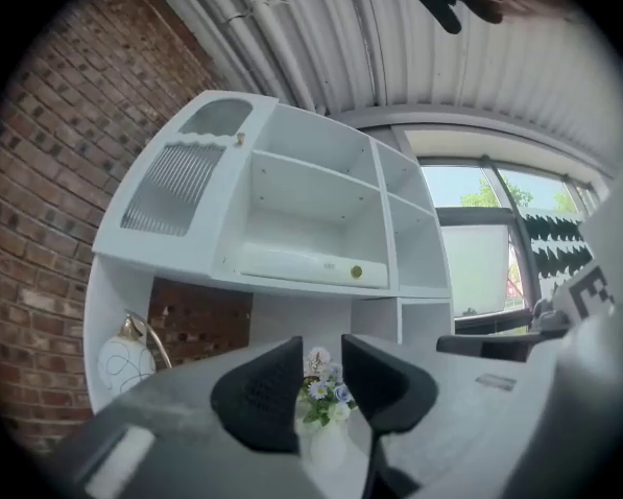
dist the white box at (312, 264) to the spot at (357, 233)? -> 12.0 inches
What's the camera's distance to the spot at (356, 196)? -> 18.8 inches
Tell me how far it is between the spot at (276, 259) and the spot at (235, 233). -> 6.4 inches
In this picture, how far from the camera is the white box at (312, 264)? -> 11.8 inches
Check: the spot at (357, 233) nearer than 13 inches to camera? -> no
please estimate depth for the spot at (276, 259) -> 11.2 inches
